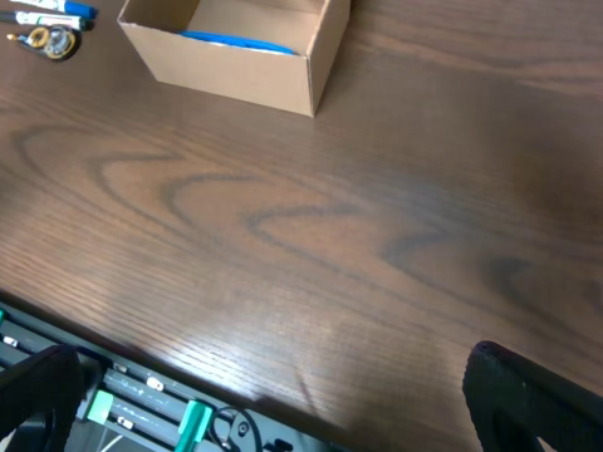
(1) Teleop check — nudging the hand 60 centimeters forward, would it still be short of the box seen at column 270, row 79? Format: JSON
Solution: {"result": false}
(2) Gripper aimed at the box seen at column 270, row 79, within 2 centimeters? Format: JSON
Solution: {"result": false}
